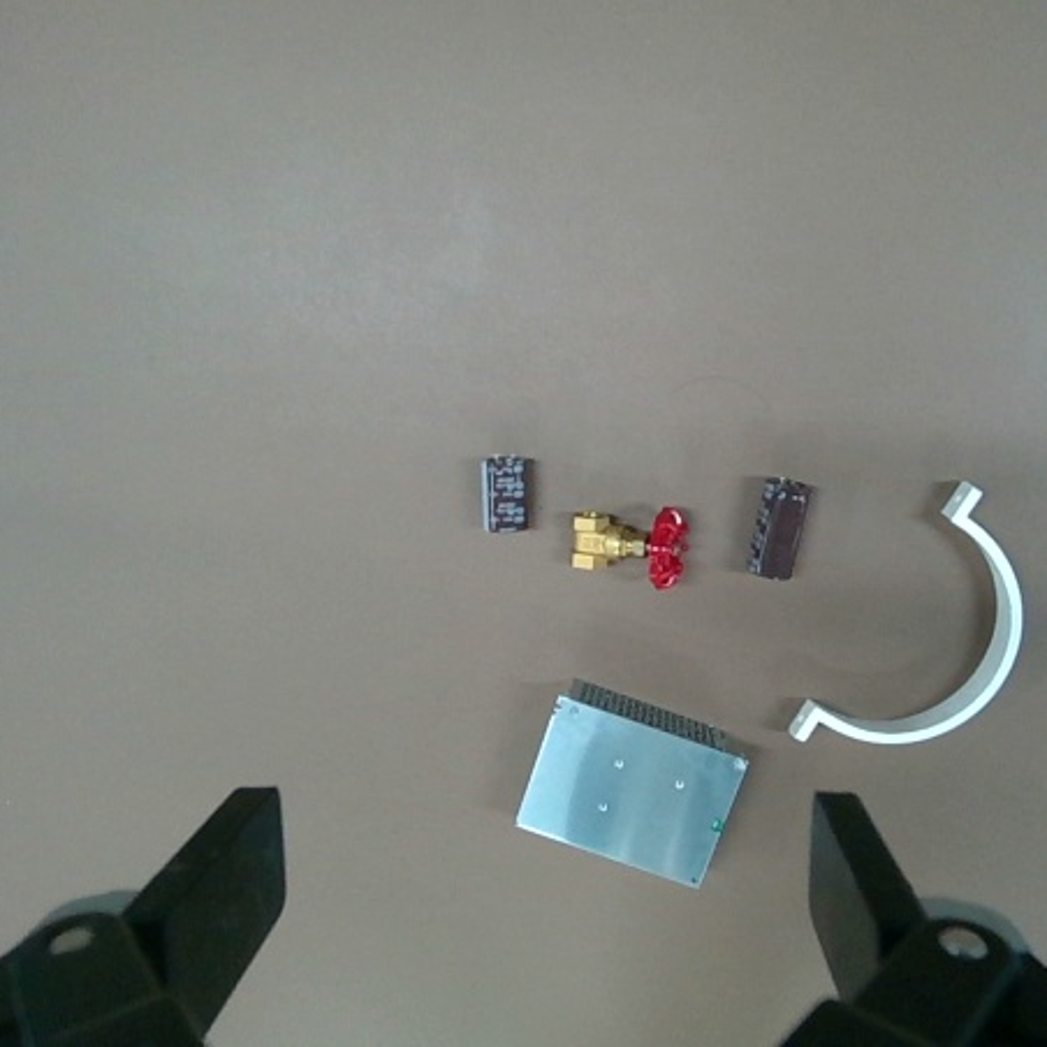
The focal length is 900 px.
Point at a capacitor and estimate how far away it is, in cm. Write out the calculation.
Location: (781, 531)
Opposite edges: (765, 578), (790, 479)
Size in pixels = √((790 − 765)² + (578 − 479)²) = 102 px
Actual size ≈ 6.4 cm
Distance = focal length × actual size ÷ size in pixels = 900 × 6.4 ÷ 102 = 56.5 cm
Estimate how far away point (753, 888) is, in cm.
63.0
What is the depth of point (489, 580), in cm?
61.1
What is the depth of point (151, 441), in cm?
61.2
